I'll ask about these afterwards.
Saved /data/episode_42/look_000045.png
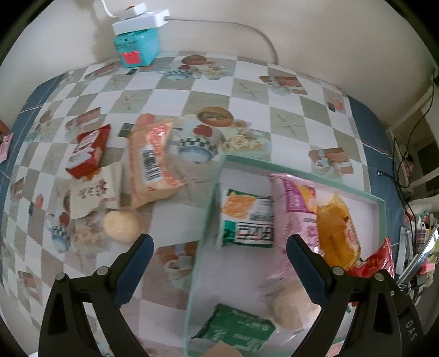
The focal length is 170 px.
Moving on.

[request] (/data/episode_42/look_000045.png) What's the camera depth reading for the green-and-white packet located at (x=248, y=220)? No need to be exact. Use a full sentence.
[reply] The green-and-white packet located at (x=248, y=220) has a depth from the camera of 157 mm.
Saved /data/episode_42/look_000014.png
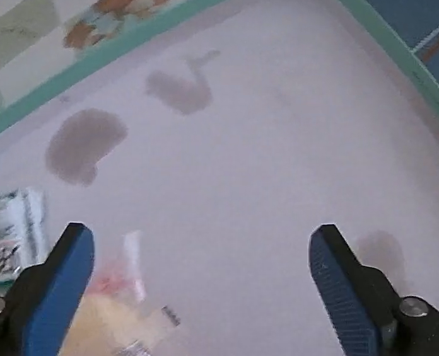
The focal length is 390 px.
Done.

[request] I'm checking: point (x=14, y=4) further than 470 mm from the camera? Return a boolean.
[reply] False
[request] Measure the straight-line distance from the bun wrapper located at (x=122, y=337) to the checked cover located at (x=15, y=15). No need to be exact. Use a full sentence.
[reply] Measured in 3D, the distance from the bun wrapper located at (x=122, y=337) to the checked cover located at (x=15, y=15) is 262 mm.
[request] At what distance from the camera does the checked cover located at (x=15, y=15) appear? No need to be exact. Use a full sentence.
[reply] The depth of the checked cover located at (x=15, y=15) is 267 mm.
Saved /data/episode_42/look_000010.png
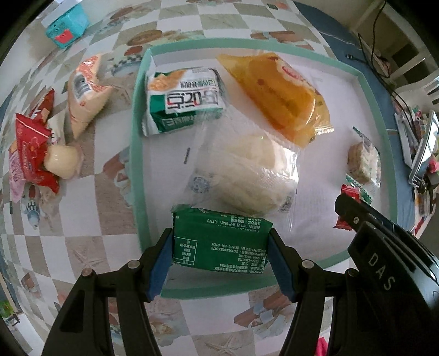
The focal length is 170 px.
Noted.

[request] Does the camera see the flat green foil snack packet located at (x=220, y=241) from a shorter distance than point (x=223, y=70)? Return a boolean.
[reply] True
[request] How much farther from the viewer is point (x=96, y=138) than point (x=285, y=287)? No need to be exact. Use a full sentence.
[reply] The depth of point (x=96, y=138) exceeds that of point (x=285, y=287) by 67 mm.
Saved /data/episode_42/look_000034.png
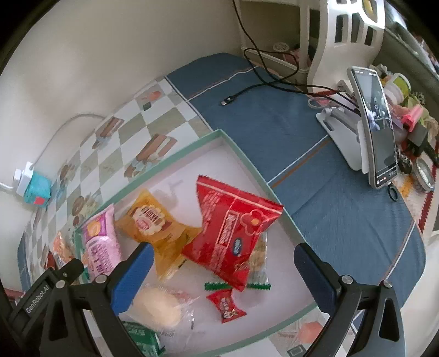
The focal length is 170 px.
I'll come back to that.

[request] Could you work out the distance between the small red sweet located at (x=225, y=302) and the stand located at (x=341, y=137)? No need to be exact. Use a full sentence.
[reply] A string stretched from the small red sweet located at (x=225, y=302) to the stand located at (x=341, y=137) would measure 266 mm.
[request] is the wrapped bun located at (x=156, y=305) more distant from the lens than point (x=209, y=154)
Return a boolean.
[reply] False
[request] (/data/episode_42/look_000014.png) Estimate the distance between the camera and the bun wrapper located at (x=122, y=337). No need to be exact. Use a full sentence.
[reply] The camera is separated from the bun wrapper located at (x=122, y=337) by 157 mm.
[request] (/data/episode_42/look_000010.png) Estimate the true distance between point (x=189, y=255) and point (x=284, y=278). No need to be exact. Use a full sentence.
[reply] The distance from point (x=189, y=255) to point (x=284, y=278) is 63 mm.
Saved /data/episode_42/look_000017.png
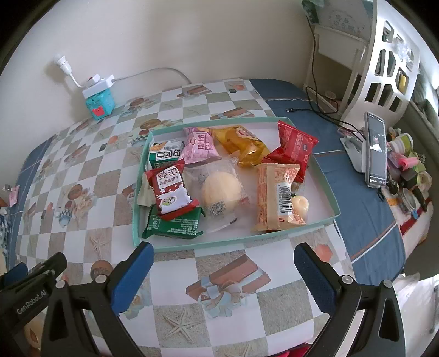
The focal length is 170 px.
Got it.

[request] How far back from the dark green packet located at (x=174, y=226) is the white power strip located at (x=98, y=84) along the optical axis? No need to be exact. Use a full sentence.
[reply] From the viewpoint, the white power strip located at (x=98, y=84) is farther than the dark green packet located at (x=174, y=226) by approximately 114 mm.
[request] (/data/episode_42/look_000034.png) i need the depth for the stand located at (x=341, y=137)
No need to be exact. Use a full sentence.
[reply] Along the camera's viewing axis, the stand located at (x=341, y=137) is 197 mm out.
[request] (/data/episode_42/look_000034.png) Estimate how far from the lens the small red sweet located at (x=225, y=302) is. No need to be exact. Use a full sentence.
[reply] Measured from the camera, the small red sweet located at (x=225, y=302) is 144 mm away.
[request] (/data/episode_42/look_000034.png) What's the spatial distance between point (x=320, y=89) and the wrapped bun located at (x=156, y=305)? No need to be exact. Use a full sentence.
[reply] Going straight from point (x=320, y=89) to the wrapped bun located at (x=156, y=305) covers 397 mm.
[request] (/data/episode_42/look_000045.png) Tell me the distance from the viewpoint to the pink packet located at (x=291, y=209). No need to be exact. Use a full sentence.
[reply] The depth of the pink packet located at (x=291, y=209) is 136 mm.
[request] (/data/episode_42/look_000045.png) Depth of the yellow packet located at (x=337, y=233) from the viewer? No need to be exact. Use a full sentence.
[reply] The camera is separated from the yellow packet located at (x=337, y=233) by 151 mm.
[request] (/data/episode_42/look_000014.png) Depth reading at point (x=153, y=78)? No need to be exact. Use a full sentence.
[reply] Point (x=153, y=78) lies at roughly 224 mm from the camera.
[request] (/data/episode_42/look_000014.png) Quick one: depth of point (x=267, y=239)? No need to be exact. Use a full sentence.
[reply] The distance from the camera to point (x=267, y=239) is 189 mm.
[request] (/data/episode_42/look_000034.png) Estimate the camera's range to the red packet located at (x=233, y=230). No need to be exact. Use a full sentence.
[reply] The red packet located at (x=233, y=230) appears at a camera distance of 119 mm.
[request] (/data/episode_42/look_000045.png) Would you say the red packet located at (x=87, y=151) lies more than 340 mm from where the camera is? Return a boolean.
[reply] False
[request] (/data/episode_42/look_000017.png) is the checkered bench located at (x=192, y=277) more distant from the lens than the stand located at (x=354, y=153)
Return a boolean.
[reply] False
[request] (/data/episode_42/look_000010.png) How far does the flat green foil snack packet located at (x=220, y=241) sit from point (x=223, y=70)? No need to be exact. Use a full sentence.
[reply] In the real scene, point (x=223, y=70) and the flat green foil snack packet located at (x=220, y=241) are separated by 163 mm, point to point.
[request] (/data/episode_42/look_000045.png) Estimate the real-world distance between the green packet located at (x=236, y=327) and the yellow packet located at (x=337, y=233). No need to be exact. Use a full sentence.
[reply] The 3D distance between the green packet located at (x=236, y=327) and the yellow packet located at (x=337, y=233) comes to 148 mm.
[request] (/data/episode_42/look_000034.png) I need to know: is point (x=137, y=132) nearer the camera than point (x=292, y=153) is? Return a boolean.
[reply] False
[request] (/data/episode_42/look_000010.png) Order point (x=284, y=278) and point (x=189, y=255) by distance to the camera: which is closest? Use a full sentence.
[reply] Weighing point (x=284, y=278) against point (x=189, y=255) for camera distance, the nearer is point (x=284, y=278).
